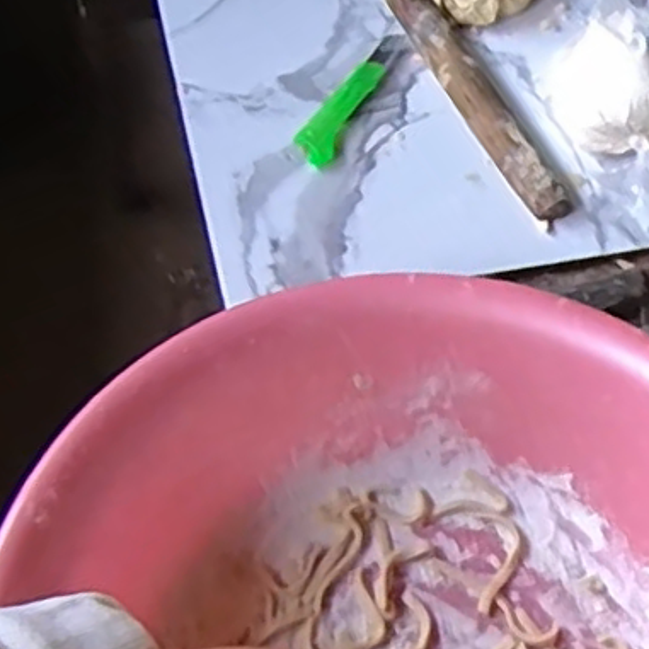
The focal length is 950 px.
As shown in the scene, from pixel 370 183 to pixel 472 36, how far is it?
0.24 metres

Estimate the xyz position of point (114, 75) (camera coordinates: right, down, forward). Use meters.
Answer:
(-0.364, -0.433, 1.648)

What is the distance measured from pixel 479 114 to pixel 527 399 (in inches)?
12.47

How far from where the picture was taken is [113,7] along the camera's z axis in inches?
60.19

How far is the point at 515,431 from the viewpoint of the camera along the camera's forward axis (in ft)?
1.90

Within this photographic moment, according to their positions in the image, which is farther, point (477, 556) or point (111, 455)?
point (477, 556)

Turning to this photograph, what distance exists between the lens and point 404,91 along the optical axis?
83.6 centimetres

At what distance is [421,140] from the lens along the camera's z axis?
0.80m

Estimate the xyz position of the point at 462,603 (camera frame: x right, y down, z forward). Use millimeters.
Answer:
(80, 161, 549)

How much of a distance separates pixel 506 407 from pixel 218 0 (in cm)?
55.0

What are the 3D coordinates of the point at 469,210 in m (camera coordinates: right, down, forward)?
(0.115, -0.091, 0.748)

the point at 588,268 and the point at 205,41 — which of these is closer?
the point at 588,268

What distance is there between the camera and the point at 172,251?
6.114 feet

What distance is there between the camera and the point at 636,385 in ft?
1.74

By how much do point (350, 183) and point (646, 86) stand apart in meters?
0.25

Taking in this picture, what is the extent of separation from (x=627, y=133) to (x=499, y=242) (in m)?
0.15

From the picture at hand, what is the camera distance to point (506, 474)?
0.59 meters

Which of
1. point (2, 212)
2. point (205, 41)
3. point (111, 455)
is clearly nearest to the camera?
point (111, 455)

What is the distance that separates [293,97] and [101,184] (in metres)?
1.09

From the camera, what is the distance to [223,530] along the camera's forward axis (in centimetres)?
56.7

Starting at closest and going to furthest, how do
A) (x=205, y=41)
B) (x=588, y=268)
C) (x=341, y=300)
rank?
1. (x=341, y=300)
2. (x=588, y=268)
3. (x=205, y=41)

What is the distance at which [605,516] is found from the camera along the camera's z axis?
1.857ft

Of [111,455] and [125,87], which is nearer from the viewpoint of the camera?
[111,455]
